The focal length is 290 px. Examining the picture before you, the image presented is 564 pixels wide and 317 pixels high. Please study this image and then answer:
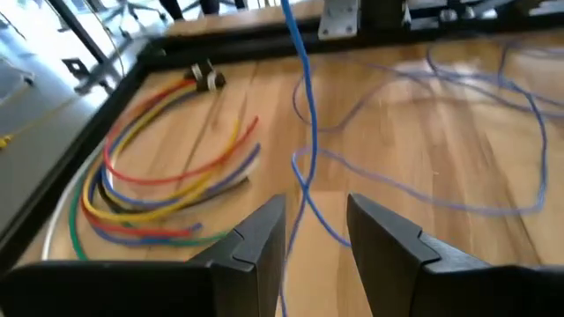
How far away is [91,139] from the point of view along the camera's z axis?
1.192 feet

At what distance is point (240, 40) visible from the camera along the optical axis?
453mm

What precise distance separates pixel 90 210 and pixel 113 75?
8.496 feet

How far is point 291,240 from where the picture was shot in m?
0.23

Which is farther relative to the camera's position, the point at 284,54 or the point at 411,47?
the point at 284,54

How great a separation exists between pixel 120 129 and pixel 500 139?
0.42 m

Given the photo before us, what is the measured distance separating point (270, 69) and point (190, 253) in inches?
10.38

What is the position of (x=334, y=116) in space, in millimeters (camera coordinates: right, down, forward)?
(54, -48, 311)

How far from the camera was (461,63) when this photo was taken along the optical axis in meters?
0.32

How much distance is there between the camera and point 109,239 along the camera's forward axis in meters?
0.27

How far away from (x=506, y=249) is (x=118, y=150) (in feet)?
1.29

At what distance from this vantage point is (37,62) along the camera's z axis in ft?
9.69

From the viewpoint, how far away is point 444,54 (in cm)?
33.5

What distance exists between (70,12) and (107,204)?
107.49 inches

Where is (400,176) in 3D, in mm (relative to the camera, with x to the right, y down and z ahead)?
(101, 13, 247)

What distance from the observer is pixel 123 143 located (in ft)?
1.16

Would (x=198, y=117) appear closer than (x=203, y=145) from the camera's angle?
No

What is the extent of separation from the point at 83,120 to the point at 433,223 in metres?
2.45

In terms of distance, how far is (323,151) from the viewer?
0.28 metres

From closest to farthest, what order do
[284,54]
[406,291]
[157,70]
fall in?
[406,291] → [284,54] → [157,70]

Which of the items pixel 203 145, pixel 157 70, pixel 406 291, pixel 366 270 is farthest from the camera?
pixel 157 70

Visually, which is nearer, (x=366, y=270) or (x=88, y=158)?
(x=366, y=270)

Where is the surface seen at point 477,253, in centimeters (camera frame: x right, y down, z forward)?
(13.5, 6.4, 19.7)
